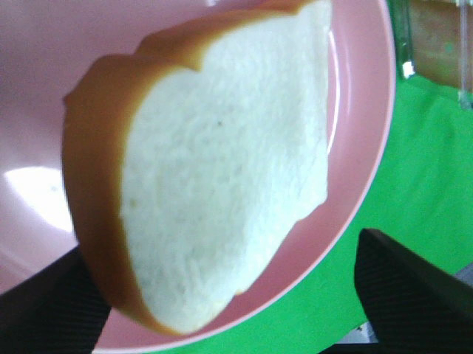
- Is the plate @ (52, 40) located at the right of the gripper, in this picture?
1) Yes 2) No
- 2) No
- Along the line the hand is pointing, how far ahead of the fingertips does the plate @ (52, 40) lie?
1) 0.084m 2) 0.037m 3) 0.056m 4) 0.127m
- 2) 0.037m
